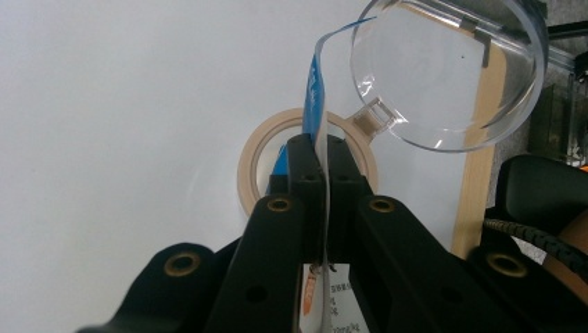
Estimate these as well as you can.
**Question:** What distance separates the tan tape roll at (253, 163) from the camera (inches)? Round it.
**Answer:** 6 inches

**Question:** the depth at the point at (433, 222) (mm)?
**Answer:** 278 millimetres

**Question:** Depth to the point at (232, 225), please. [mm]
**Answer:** 245 millimetres

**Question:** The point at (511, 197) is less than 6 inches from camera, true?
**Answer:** no

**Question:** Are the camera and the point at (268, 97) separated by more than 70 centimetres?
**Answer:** no

